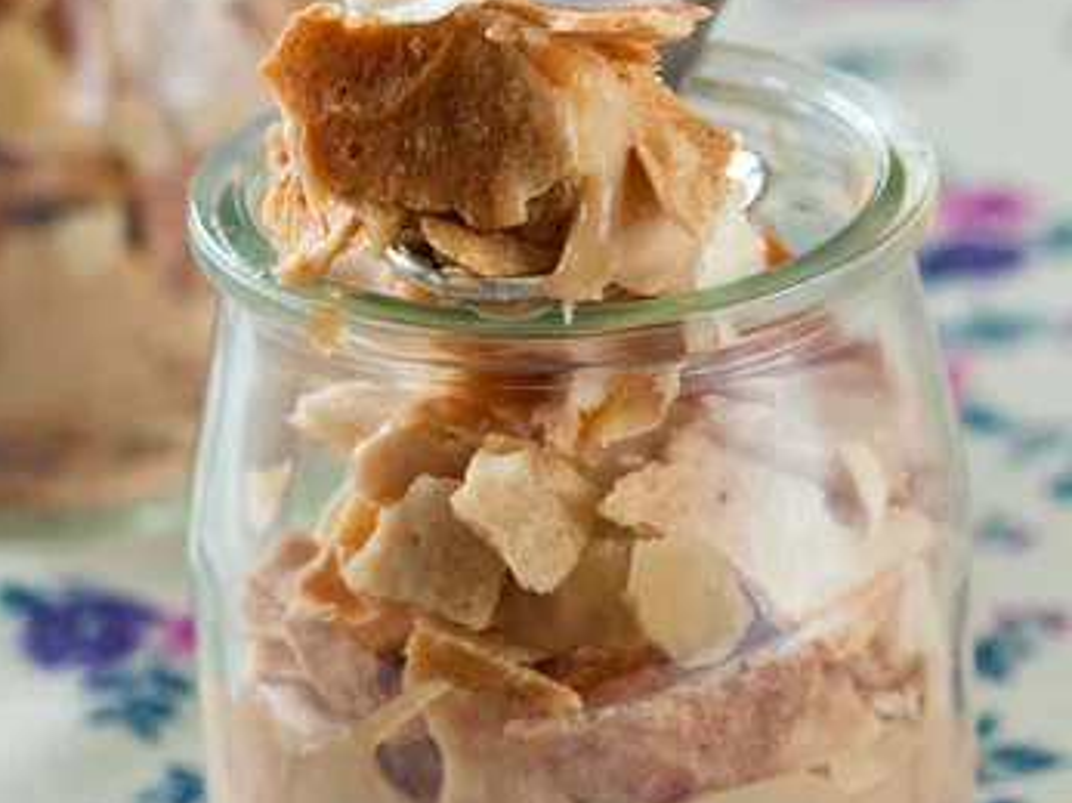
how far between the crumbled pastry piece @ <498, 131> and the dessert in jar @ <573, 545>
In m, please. Best guess: 0.038 meters.
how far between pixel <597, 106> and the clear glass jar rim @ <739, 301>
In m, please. Best guess: 0.022 meters.
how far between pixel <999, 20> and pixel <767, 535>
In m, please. Best guess: 0.269 meters.
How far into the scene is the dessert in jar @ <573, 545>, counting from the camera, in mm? Roughly 405 millimeters.
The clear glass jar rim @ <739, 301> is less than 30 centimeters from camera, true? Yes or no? no
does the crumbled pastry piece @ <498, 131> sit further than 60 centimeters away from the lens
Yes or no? no
